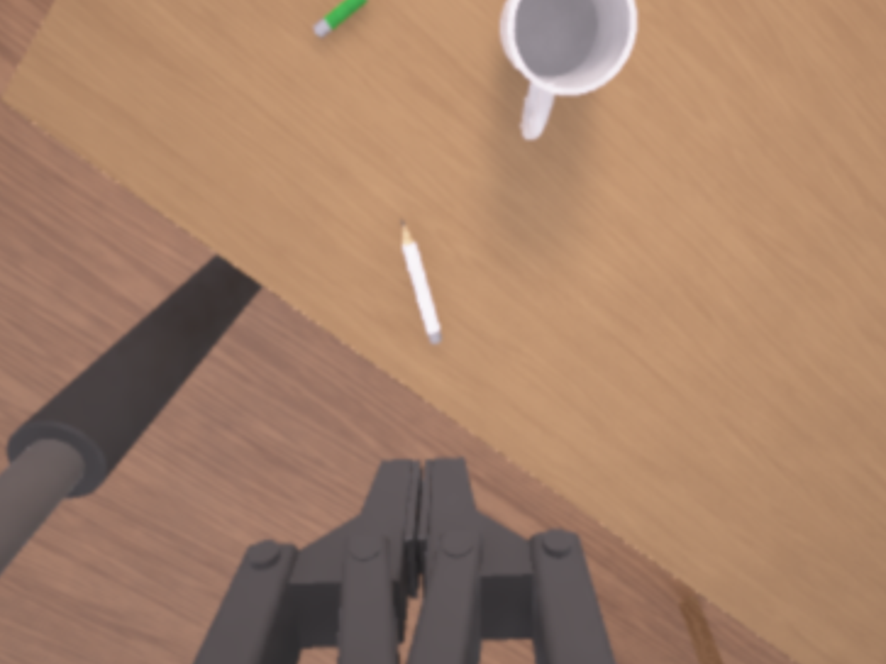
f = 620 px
Give me the fingertip distance to the mug.

0.417 m

Give me the fingertip distance to the battery.

0.414 m

Give me the fingertip distance to the pen.

0.415 m

Give me the fingertip distance to the surface at column 274, row 174.

0.434 m

